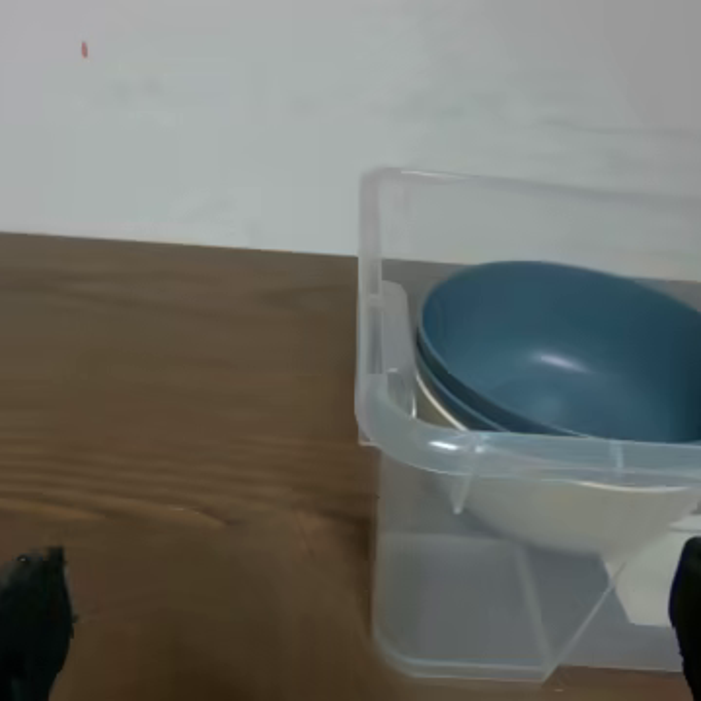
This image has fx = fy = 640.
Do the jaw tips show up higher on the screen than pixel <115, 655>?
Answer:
Yes.
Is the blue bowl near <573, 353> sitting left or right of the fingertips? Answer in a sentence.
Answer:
The blue bowl near <573, 353> is positioned to the gripper's right.
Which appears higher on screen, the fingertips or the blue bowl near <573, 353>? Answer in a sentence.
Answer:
In the picture, the blue bowl near <573, 353> appears higher than the fingertips.
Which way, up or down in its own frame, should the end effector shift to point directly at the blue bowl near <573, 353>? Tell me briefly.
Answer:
Go down.
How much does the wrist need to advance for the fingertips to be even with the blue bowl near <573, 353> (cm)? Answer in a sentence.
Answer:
The gripper's remaining advance to be level with the blue bowl near <573, 353> is 26.6 cm.
